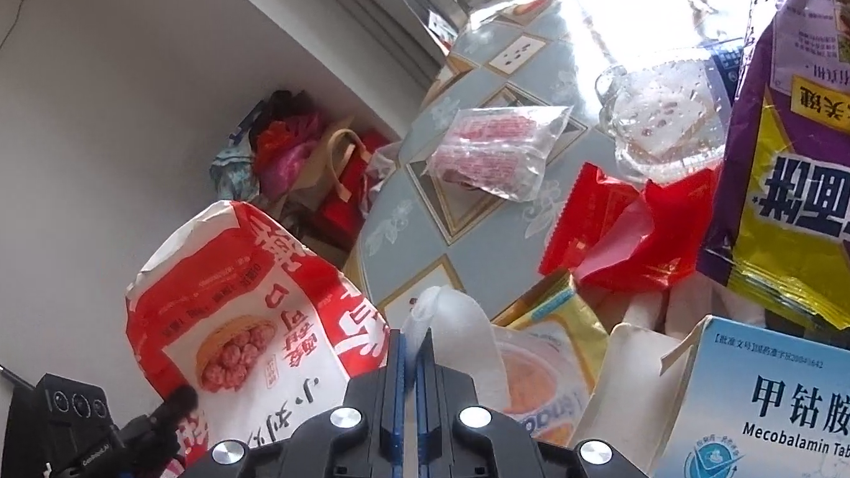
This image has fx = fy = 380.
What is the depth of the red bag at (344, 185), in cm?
117.1
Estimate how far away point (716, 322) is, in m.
0.093
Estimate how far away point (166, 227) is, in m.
1.154
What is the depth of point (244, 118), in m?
1.215
